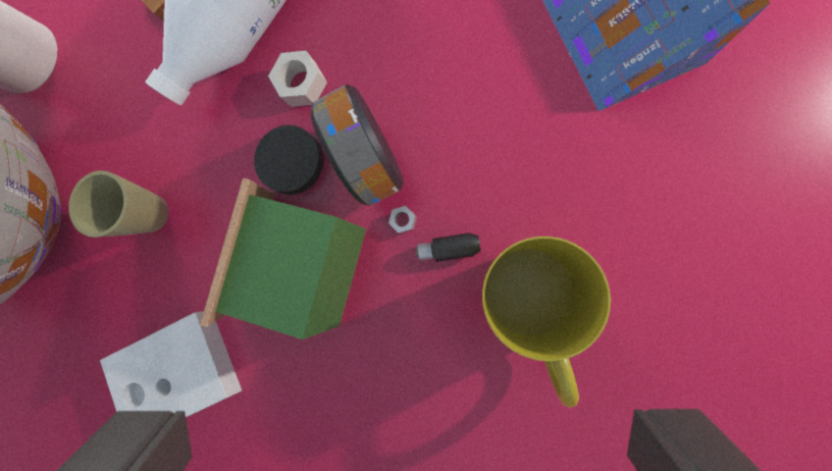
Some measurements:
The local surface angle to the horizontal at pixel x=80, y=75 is 0 deg.
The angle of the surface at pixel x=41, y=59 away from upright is 0 deg.
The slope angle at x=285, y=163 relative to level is 0 deg.
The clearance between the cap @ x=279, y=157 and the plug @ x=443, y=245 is 0.106 meters.
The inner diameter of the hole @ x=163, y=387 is 0.014 meters.
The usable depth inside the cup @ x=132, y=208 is 0.052 meters.
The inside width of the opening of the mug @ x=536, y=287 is 0.068 meters.
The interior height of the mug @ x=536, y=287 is 0.085 meters.
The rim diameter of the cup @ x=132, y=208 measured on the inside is 0.047 meters.
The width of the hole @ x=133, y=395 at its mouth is 0.021 meters.
